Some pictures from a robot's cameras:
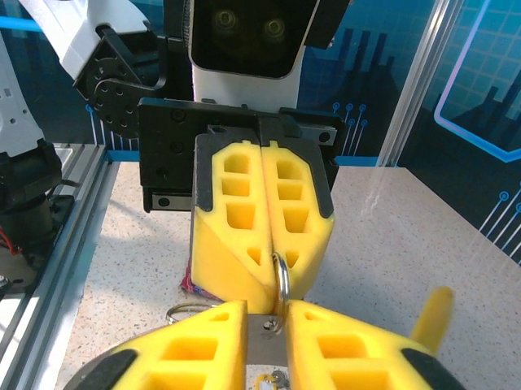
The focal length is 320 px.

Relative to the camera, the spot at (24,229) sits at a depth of 40.6 centimetres.
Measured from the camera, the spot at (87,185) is 58.3 centimetres away.
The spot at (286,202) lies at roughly 11.5 centimetres from the camera.
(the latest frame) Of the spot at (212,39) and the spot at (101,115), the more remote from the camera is the spot at (101,115).
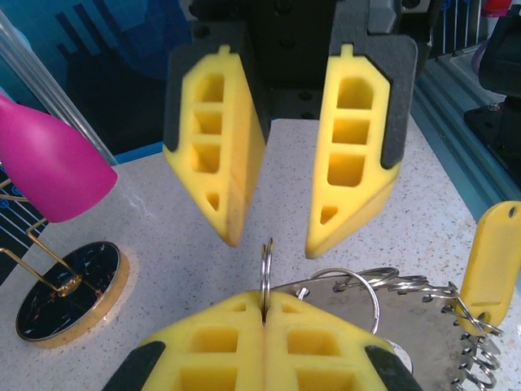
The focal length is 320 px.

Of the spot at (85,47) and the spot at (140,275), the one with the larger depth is the spot at (85,47).
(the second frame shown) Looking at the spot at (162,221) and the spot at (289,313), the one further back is the spot at (162,221).
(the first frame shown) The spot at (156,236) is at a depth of 49.3 centimetres.
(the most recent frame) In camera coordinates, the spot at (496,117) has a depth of 41.1 centimetres.
